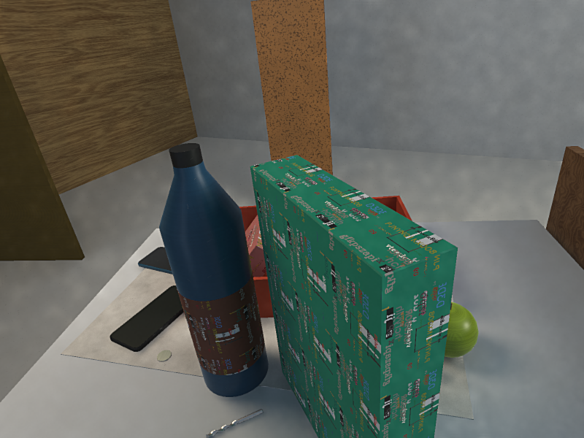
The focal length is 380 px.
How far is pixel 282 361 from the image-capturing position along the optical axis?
1.575 feet

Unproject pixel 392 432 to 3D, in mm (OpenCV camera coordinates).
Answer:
(70, 148, 262)

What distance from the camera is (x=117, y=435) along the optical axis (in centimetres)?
44.7

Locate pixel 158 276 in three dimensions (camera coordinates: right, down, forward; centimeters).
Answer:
(-25.9, 11.1, 73.2)

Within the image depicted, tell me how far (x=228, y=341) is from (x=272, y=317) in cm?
16.9

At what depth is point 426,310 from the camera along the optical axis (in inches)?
8.79

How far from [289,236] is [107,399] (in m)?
0.370

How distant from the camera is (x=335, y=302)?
264 mm

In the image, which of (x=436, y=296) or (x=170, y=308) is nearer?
(x=436, y=296)

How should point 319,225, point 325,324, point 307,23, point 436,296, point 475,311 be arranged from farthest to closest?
1. point 307,23
2. point 475,311
3. point 325,324
4. point 319,225
5. point 436,296

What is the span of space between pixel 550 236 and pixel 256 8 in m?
2.132

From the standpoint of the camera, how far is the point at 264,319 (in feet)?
1.955

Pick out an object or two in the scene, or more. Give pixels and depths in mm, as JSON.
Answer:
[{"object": "bottle", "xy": [213, 276], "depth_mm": 392}, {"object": "phone", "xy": [149, 321], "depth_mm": 605}, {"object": "coin", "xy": [163, 355], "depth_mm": 546}]

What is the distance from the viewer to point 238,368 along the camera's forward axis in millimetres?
456

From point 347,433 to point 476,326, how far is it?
0.810ft

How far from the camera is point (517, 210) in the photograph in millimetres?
2574

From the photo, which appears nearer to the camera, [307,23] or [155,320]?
[155,320]

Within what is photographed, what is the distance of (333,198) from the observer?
0.929 feet
